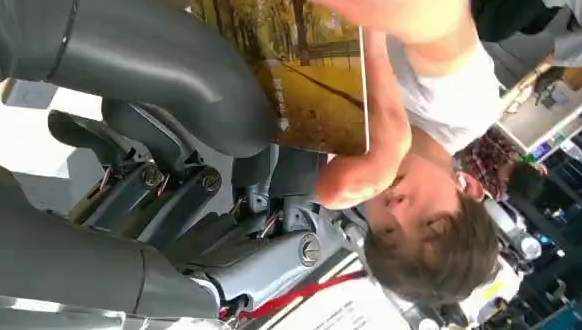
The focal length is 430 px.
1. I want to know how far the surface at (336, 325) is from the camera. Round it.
570 centimetres or so.
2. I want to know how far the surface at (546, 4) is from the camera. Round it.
195 centimetres or so.
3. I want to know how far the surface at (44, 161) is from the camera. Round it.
61 centimetres or so.
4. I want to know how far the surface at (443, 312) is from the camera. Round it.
183 centimetres or so.
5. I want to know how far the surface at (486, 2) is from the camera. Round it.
210 centimetres or so.
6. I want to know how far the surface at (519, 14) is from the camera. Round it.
202 centimetres or so.
